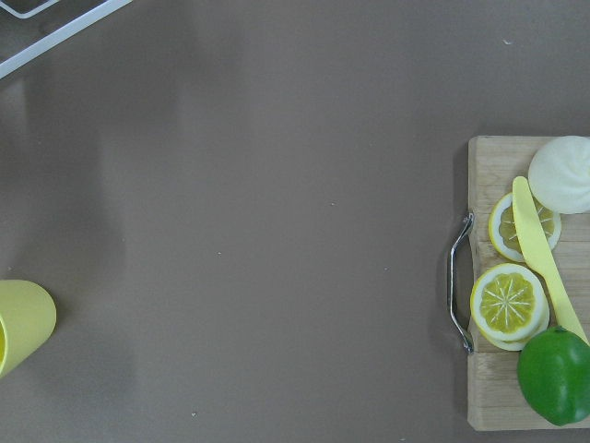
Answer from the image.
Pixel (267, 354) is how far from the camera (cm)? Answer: It's 35.5cm away.
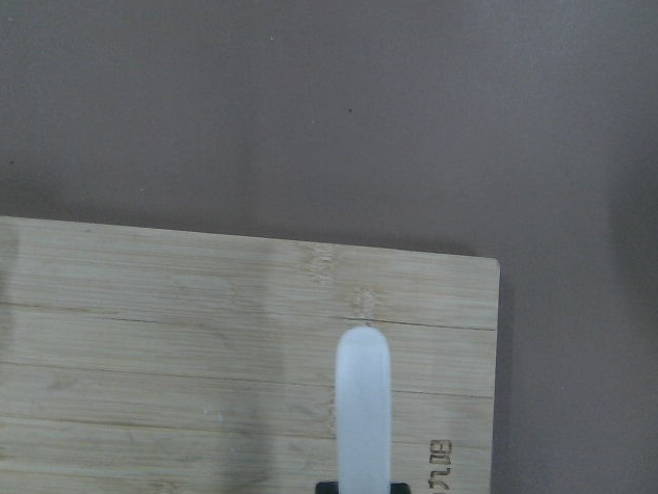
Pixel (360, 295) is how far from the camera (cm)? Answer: It's 22.2cm away.
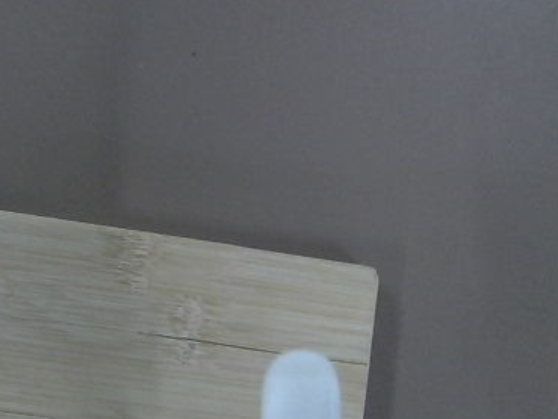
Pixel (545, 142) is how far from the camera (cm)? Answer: It's 27.9cm away.
